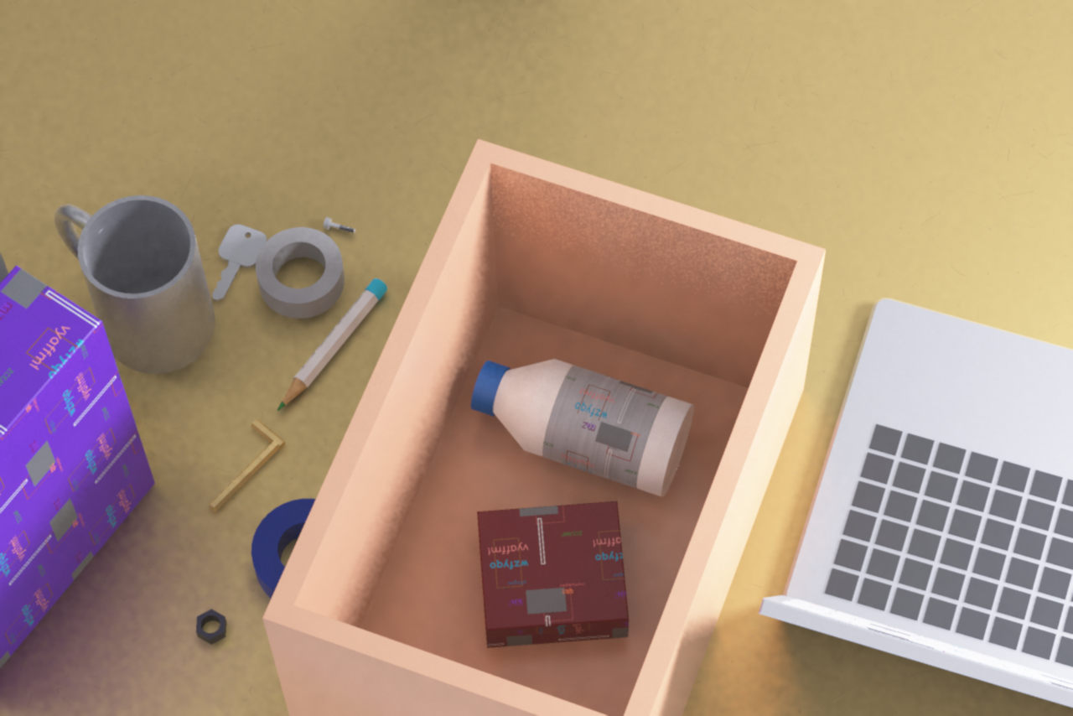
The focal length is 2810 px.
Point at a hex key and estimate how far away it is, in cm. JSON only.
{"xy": [253, 465], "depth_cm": 163.6}
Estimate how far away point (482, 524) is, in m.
1.59
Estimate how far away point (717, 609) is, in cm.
156.9
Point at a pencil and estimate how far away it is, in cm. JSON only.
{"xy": [335, 339], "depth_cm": 166.7}
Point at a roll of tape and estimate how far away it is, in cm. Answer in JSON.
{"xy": [295, 248], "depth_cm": 169.4}
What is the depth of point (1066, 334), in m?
1.67
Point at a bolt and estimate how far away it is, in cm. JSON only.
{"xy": [330, 224], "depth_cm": 170.9}
